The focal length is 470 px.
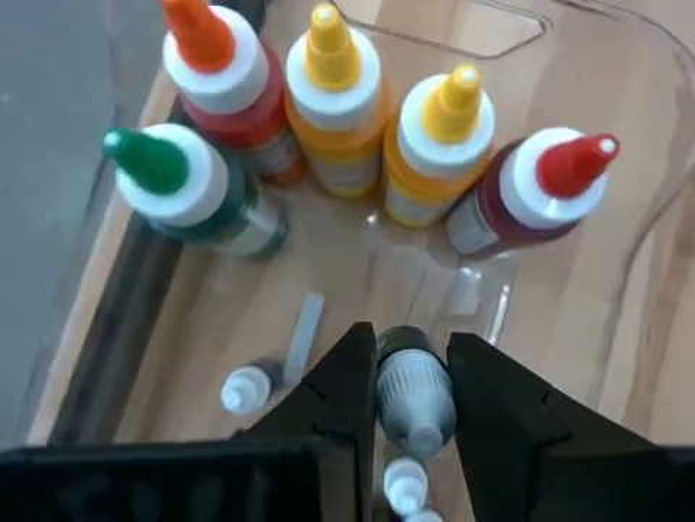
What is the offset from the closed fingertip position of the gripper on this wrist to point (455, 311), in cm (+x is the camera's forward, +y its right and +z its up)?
(11.5, 3.6, -0.4)

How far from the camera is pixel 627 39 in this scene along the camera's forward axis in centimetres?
22.9

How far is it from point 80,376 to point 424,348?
0.18 m

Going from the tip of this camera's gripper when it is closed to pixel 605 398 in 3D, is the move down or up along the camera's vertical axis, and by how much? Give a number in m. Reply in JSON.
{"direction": "down", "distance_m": 0.046}

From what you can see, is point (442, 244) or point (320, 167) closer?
point (320, 167)

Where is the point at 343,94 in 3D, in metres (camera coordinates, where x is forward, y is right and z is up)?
(0.140, -0.001, 0.049)

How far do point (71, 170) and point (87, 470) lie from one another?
0.24 meters

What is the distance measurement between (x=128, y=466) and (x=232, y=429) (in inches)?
8.03

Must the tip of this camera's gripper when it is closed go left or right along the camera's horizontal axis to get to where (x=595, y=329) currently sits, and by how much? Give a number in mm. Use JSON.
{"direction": "right", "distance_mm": 104}

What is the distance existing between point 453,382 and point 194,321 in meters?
0.17

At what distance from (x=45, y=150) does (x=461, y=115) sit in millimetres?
219

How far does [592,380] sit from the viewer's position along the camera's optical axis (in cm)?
21.7

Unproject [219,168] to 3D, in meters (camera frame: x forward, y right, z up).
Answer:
(0.141, -0.038, 0.027)

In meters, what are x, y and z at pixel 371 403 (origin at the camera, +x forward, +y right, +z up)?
(0.079, 0.004, -0.024)

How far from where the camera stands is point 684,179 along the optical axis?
22.3cm

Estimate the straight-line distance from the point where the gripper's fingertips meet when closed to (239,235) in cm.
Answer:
8.8

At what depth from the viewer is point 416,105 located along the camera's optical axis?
13.5cm

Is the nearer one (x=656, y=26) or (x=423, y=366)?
(x=423, y=366)

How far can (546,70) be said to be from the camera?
0.23 meters

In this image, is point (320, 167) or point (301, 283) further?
point (301, 283)

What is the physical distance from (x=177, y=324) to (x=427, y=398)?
173 millimetres

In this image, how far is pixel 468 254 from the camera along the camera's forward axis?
21.4 centimetres

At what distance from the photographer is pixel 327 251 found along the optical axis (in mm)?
229

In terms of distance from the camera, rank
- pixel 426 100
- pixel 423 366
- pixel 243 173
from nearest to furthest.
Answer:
pixel 423 366
pixel 426 100
pixel 243 173

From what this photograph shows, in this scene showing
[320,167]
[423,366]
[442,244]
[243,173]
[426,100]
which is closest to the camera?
[423,366]

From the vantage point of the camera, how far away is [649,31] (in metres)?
0.23

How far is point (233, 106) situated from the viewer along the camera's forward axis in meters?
0.15
